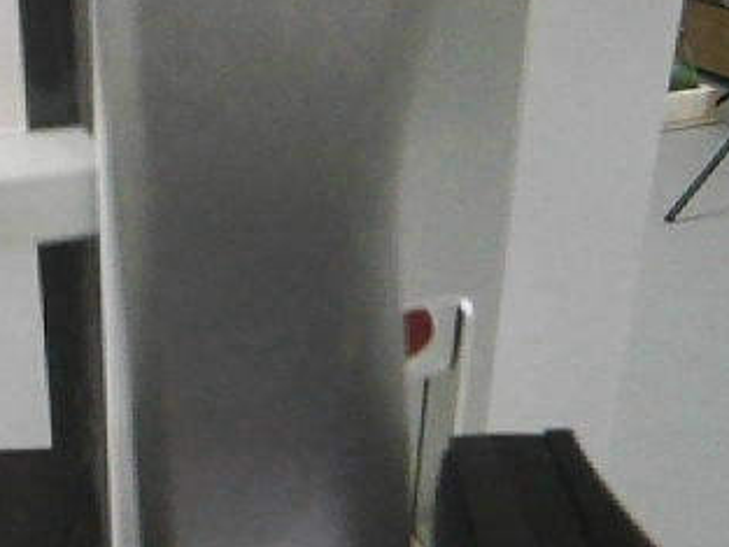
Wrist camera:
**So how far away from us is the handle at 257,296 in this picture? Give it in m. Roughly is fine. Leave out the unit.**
0.10

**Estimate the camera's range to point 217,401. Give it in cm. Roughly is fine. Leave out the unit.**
10

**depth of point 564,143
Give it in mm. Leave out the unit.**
277

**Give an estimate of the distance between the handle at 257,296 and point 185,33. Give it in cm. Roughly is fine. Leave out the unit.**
2

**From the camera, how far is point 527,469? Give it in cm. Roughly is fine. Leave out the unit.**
11

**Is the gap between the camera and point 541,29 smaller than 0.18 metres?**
no

